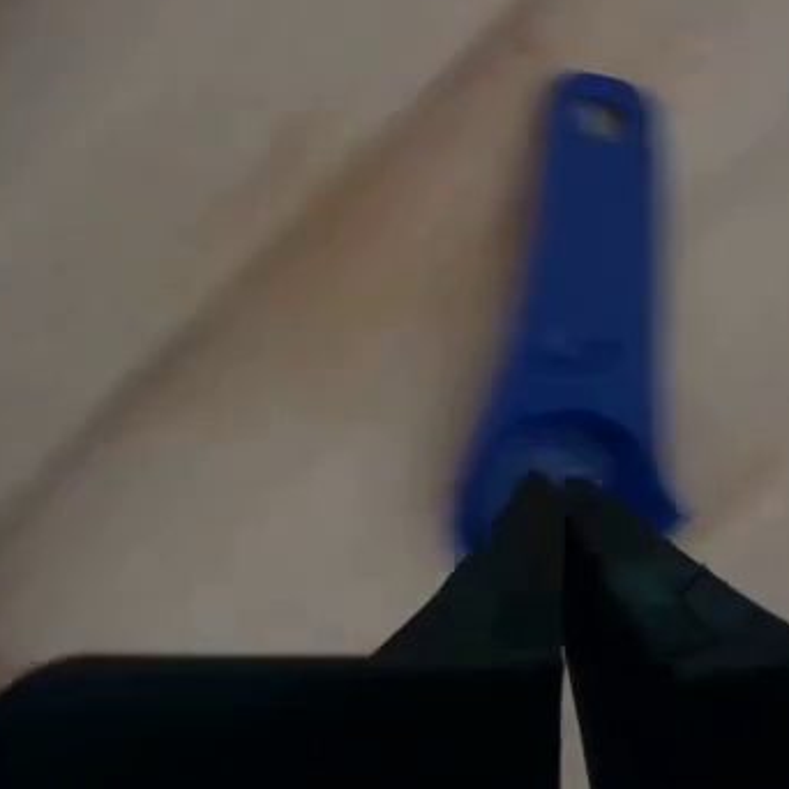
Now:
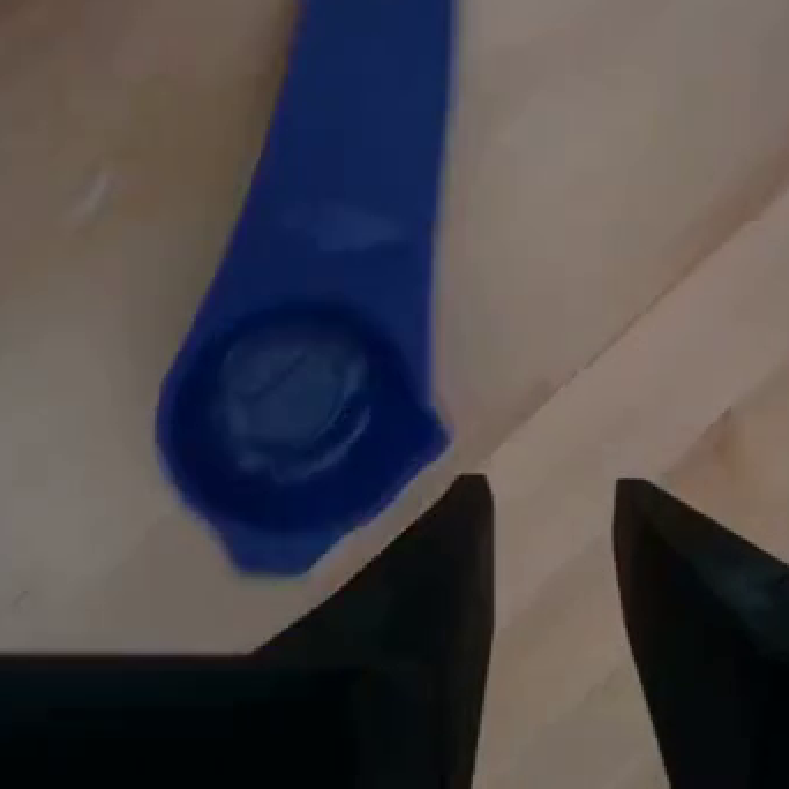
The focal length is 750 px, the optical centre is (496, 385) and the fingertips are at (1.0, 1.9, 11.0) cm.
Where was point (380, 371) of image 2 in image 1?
[620, 458]
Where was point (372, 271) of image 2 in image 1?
[605, 380]
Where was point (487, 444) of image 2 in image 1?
[725, 516]
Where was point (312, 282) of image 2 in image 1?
[565, 389]
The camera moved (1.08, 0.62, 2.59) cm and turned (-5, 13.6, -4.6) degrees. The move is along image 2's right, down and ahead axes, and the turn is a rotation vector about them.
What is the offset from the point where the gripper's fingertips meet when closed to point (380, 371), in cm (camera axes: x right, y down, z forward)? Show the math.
Same point in image 1: (620, 458)
Lens distortion: small
With the camera's turn undone = (620, 458) rotated by (5, -13.6, 4.6) degrees = (437, 394)
Parallax in x = 437 − 380 = 57 px
Pixels from centre = 437 − 496 = -59 px
Depth = (focal length × move right − pixels from centre × move ahead) ÷ parallax = (750 × 1.08 − (-59) × 2.59) ÷ 57 = (810 − (-152.81)) ÷ 57 = 962.81 ÷ 57 = 16.9 cm
Right of the camera = (x − centre x) × depth ÷ focal length = (380 − 496) × 16.9 ÷ 750 = -2.6 cm
Down from the camera = (y − centre y) × depth ÷ focal length = (371 − 385) × 16.9 ÷ 750 = -0.3 cm
From the fingertips = (right, down, depth) − fingertips = (-2.6, -0.3, 16.9) − (1.0, 1.9, 11.0) = (-3.6, -2.2, 5.9) cm
Between the fingers? no
